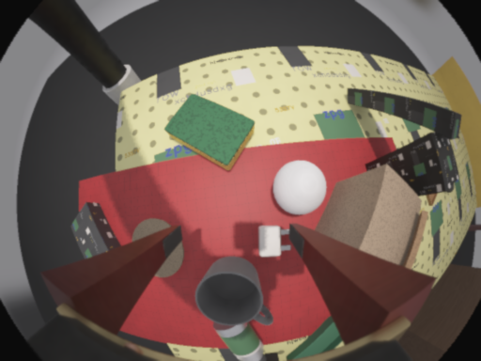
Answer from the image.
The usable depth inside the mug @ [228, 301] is 6.0 cm.
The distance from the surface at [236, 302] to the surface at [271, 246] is 10.1 cm.
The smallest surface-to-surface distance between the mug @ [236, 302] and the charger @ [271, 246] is 1.9 cm.
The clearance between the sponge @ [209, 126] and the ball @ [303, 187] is 5.8 cm.
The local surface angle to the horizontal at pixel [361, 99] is 90 deg.
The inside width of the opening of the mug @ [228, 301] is 7.0 cm.
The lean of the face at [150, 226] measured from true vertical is 90 deg.
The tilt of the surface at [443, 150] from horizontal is 0 deg.
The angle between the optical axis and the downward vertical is 10 deg.
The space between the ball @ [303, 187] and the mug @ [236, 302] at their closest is 8.4 cm.
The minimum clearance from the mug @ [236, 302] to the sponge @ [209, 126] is 12.1 cm.
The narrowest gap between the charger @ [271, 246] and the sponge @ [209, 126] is 8.9 cm.
